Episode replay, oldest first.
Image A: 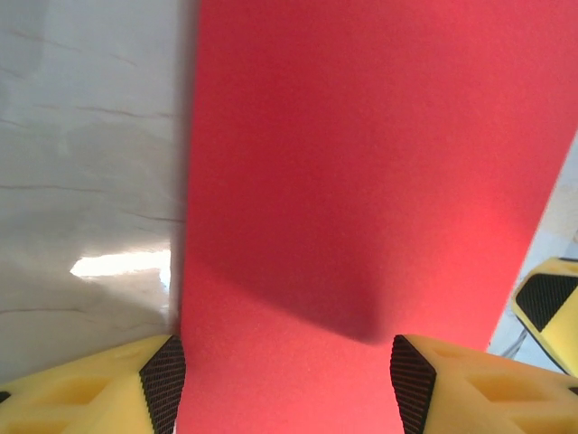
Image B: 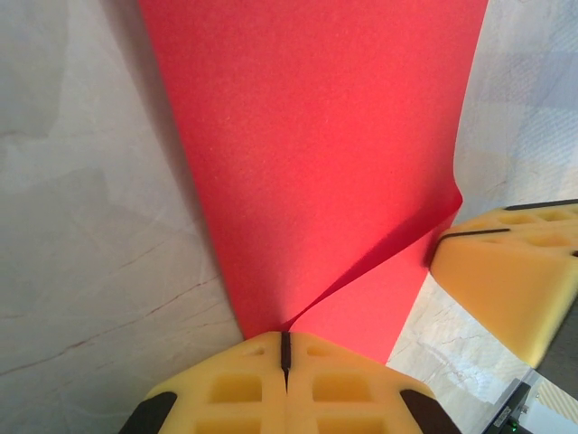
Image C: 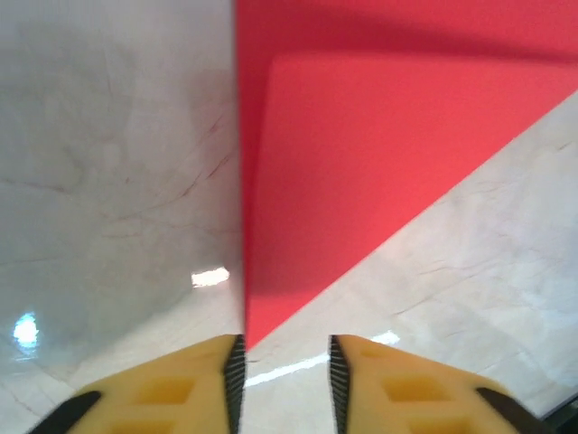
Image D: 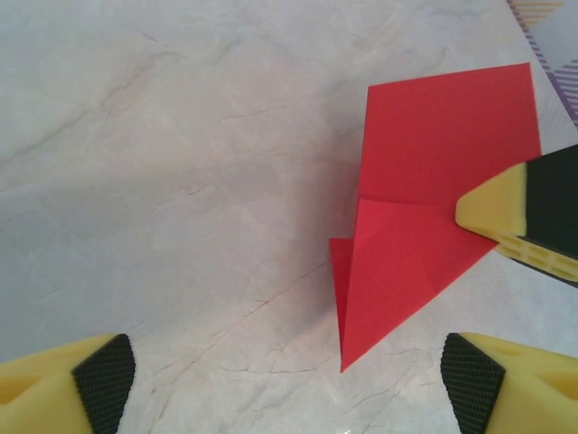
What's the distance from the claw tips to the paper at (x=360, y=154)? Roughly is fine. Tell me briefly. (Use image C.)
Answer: Around 67 mm, I'd say.
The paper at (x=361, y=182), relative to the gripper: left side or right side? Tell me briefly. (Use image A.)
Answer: Going by the photo, right.
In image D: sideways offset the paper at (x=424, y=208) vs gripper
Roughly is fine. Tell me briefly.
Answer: I'd say 77 mm right.
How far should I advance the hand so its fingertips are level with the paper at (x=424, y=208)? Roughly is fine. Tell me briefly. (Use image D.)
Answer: About 111 mm.
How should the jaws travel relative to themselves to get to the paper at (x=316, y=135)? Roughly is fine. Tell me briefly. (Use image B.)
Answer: Should be 6 mm right, 54 mm up and 11 mm forward.
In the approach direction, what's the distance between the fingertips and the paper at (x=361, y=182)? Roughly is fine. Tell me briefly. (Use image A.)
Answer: That'd be 22 mm.
